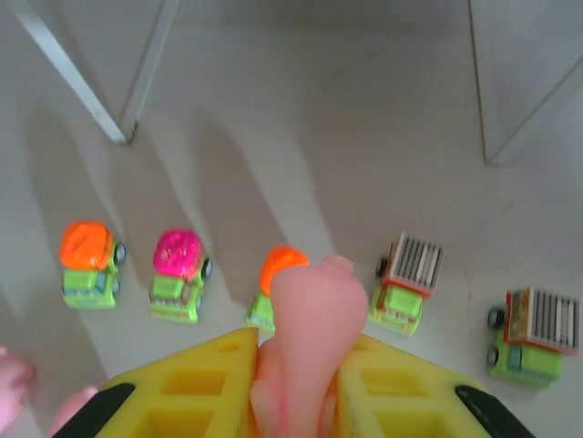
Distance of the spot at (262, 243) from the lens?
24.4cm.
Distance of the spot at (152, 86) from the lens?
30.1cm.
Distance of the spot at (513, 189) from the lens?
25.4cm.
